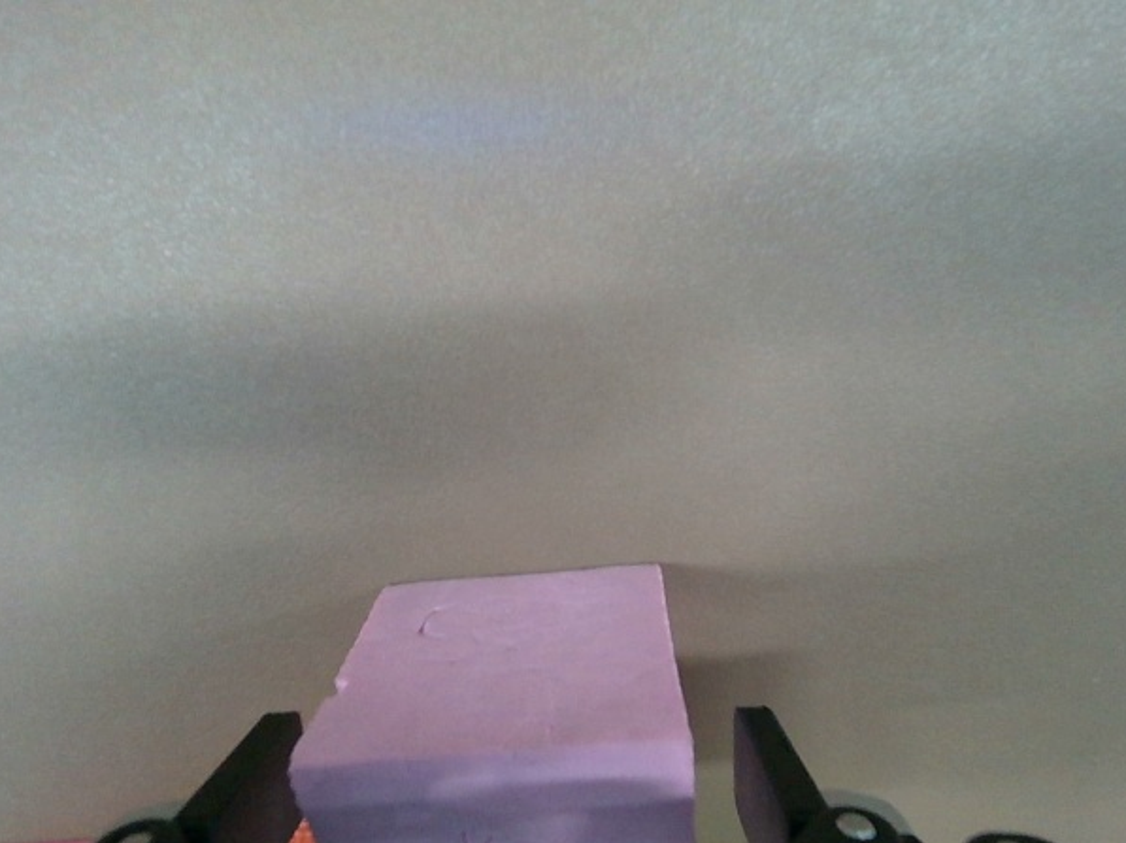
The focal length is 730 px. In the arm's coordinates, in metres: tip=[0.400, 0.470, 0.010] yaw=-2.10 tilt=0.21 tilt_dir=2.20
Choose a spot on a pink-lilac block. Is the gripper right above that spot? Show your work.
Pink-lilac block: pixel (508, 727)
Spot straight below the gripper: (529, 685)
Gap right in the picture ≈ 0.004 m
Gap up in the picture ≈ 0.028 m, after correcting for the viewing angle (in raw pixels, the point is below the landing spot)
Picture right, in the arm's axes = (cos(yaw), sin(yaw)) = (cos(-2.10), sin(-2.10)) = (-0.505, -0.863)
Picture up, in the arm's axes = (-sin(yaw), cos(yaw)) = (0.863, -0.505)
Move = gap right × picture right + gap up × picture up = 0.004 × (-0.505, -0.863) + 0.028 × (0.863, -0.505) = (0.022, -0.018) m
Target = tip + move = (0.400, 0.470) + (0.022, -0.018) = (0.422, 0.452) m
Distance to move = √(0.022² + (-0.018)²) = 0.028 m
Lined up (within 0.02 m)? 0.028 ≥ 0.02, so no
